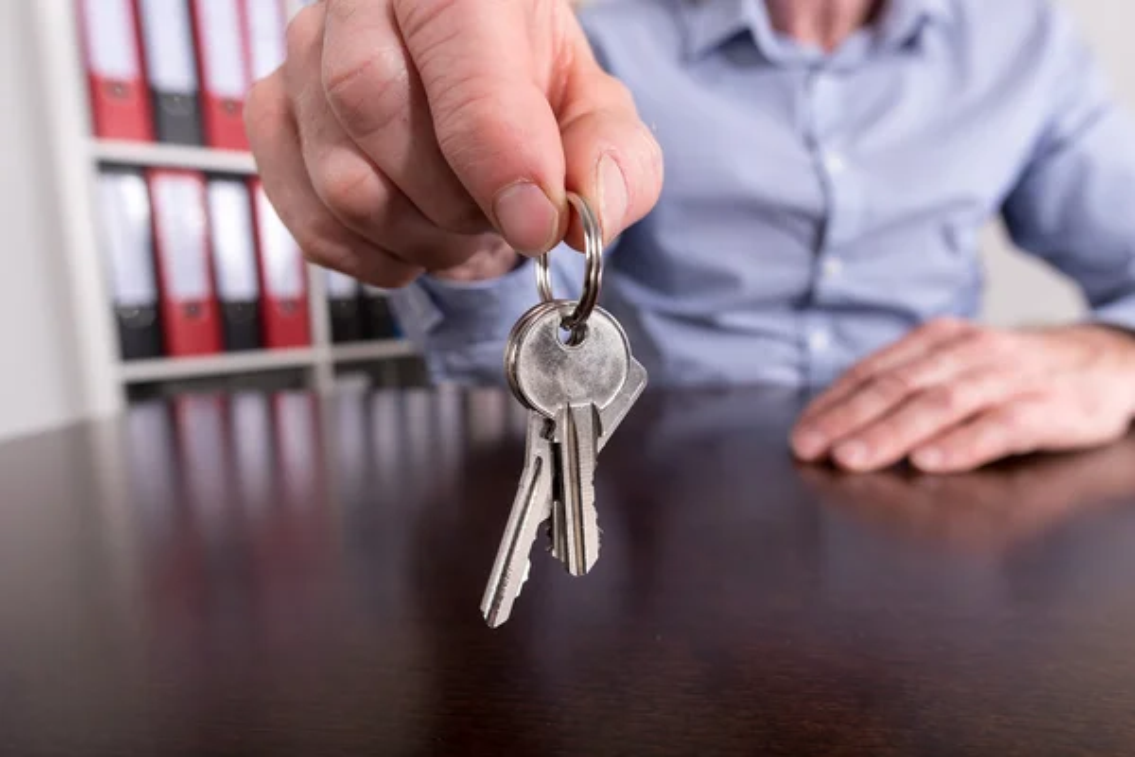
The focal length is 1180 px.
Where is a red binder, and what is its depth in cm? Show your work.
Location: (184, 264)
Edges: (173, 169), (193, 354)
Size in the image = sqrt((193 - 173)**2 + (354 - 169)**2) = 186 px
Actual size ~ 31.0 cm
Distance from the camera = focal length * actual size / size in the image = 1180 * 31.0 / 186 = 196.7 cm
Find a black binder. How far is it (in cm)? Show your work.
Location: (131, 262)
Edges: (120, 169), (142, 358)
Size in the image = sqrt((142 - 120)**2 + (358 - 169)**2) = 190 px
Actual size ~ 31.0 cm
Distance from the camera = focal length * actual size / size in the image = 1180 * 31.0 / 190 = 192.5 cm
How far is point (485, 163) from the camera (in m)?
0.567
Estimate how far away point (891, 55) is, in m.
1.365
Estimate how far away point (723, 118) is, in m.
1.291
